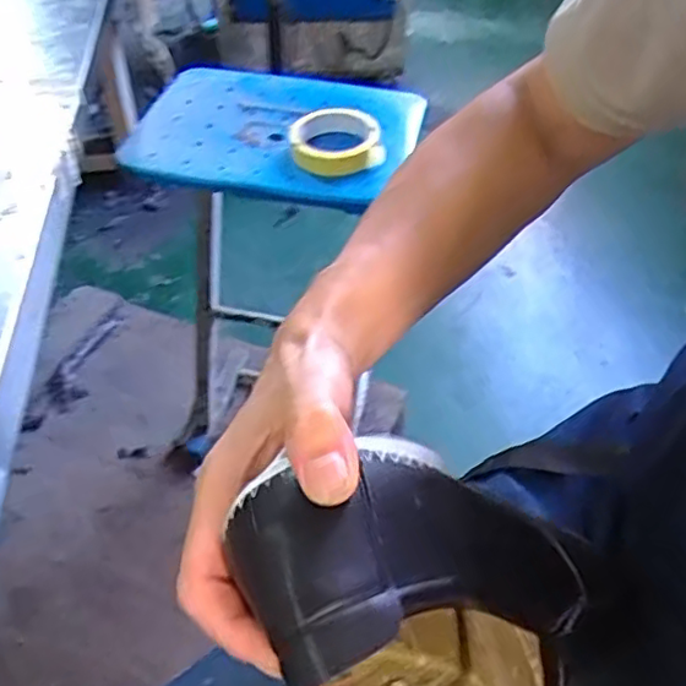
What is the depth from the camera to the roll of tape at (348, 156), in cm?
80.0
